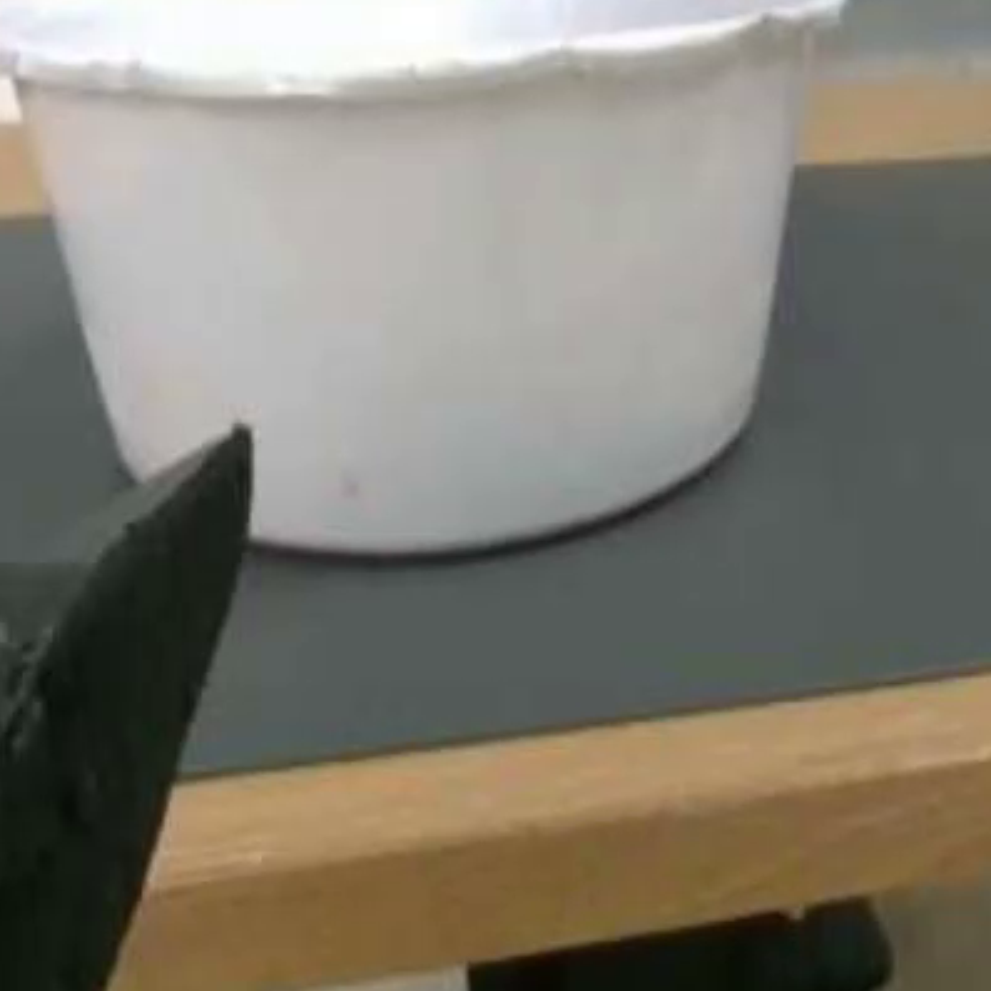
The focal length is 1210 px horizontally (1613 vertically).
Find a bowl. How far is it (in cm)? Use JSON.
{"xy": [419, 242], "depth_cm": 27.0}
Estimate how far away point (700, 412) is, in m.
0.329
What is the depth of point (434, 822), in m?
0.246
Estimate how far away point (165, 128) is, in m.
0.259
